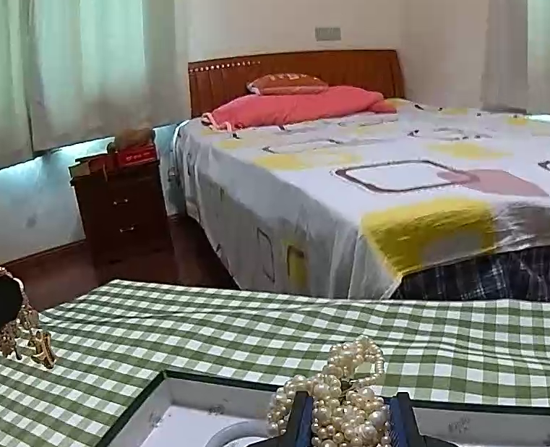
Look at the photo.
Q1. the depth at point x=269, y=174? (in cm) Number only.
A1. 92.8

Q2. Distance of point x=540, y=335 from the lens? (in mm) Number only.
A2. 416

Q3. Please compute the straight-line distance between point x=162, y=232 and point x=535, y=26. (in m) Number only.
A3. 2.039

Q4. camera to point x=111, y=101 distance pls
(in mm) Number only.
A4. 2313

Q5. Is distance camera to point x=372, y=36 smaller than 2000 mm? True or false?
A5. false

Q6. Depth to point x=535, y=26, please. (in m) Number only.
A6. 1.577

